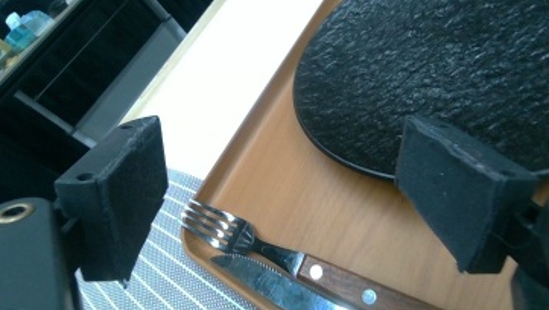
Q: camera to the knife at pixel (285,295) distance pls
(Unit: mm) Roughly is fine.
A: 165
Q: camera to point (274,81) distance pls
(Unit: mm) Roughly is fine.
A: 275
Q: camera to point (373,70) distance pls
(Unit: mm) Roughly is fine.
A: 213
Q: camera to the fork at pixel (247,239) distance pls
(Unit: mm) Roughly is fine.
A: 199
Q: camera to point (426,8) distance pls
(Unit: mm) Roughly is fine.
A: 225
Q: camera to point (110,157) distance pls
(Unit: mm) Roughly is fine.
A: 78
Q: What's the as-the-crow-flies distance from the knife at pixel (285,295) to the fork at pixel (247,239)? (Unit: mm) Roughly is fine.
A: 45
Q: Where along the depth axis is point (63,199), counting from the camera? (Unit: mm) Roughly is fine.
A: 69
